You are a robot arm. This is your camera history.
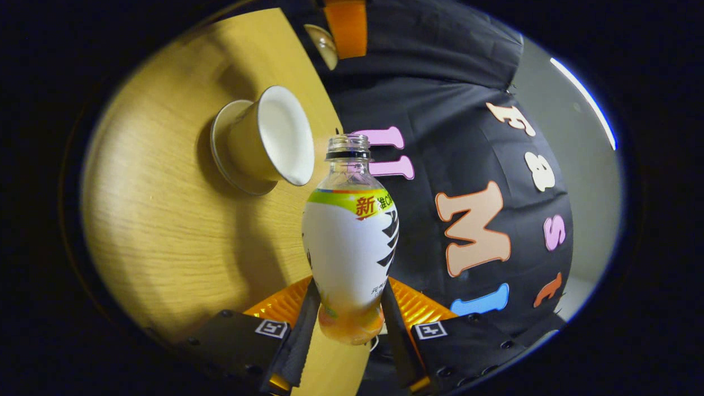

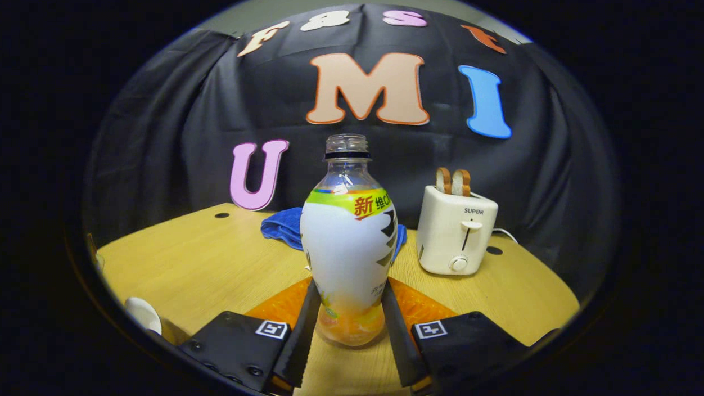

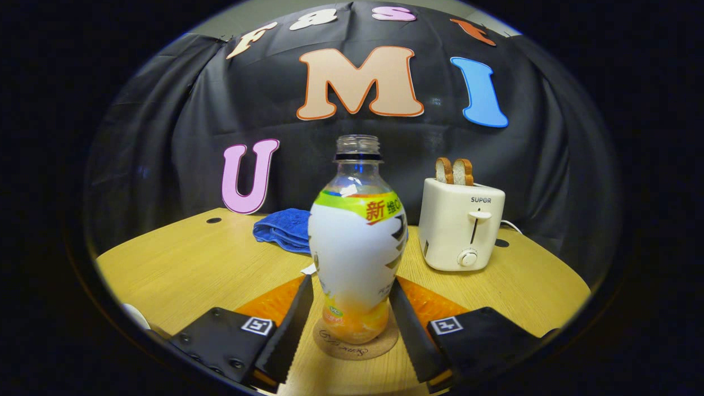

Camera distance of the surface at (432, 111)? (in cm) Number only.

44.2

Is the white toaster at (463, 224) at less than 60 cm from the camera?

yes

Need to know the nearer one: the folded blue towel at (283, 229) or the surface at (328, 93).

folded blue towel at (283, 229)

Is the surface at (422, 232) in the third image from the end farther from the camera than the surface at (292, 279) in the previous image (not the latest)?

yes

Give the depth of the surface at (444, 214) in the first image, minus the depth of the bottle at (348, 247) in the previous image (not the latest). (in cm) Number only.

59.6

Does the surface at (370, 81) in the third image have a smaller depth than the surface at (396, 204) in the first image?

yes

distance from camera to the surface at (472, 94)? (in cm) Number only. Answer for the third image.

38.3

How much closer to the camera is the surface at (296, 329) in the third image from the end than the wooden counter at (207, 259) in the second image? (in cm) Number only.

23.0

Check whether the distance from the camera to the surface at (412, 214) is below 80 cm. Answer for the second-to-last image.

yes

